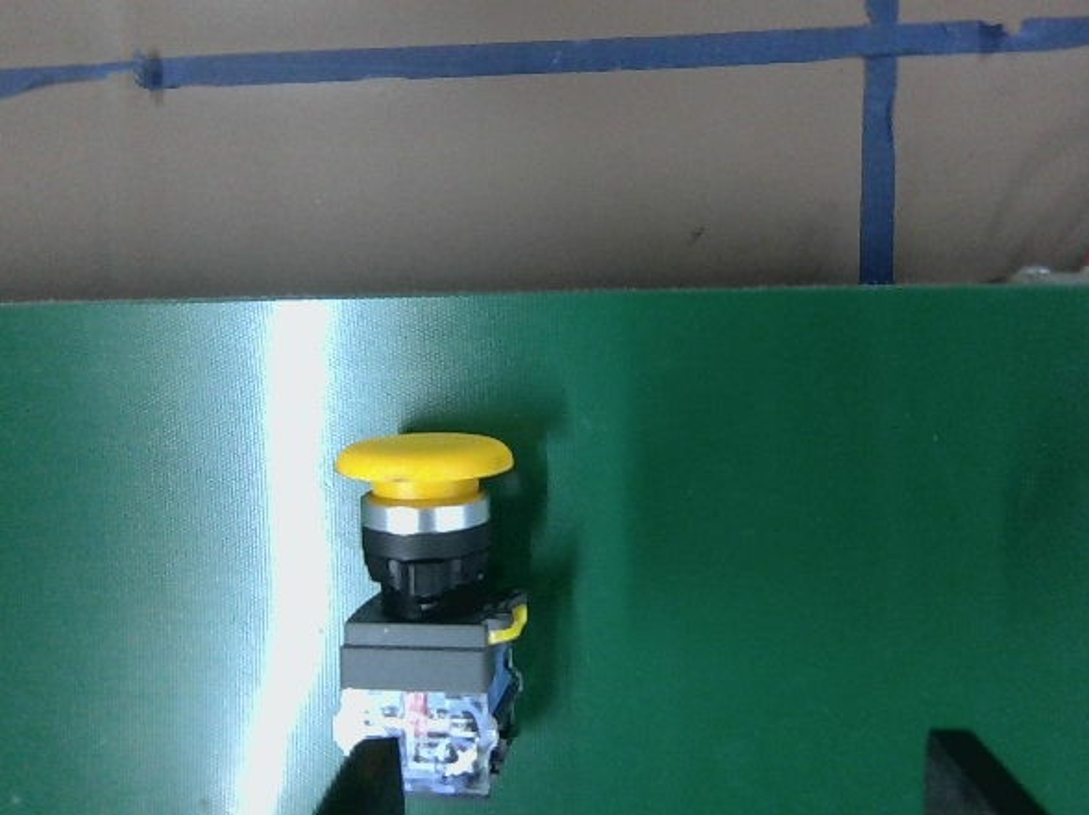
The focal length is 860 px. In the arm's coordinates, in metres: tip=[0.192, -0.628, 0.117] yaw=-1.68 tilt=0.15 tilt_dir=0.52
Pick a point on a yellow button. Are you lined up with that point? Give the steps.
Yellow button: pixel (416, 470)
Where the gripper would land: (662, 679)
Gap right in the picture ≈ -0.051 m
Gap up in the picture ≈ 0.054 m
Picture right, in the arm's axes = (cos(yaw), sin(yaw)) = (cos(-1.68), sin(-1.68)) = (-0.109, -0.994)
Picture up, in the arm's axes = (-sin(yaw), cos(yaw)) = (0.994, -0.109)
Move = gap right × picture right + gap up × picture up = -0.051 × (-0.109, -0.994) + 0.054 × (0.994, -0.109) = (0.059, 0.045) m
New position = tip + move = (0.192, -0.628) + (0.059, 0.045) = (0.251, -0.583) m
Length of the move = √(0.059² + 0.045²) = 0.074 m
Lined up (within 0.02 m)? 0.074 ≥ 0.02, so no
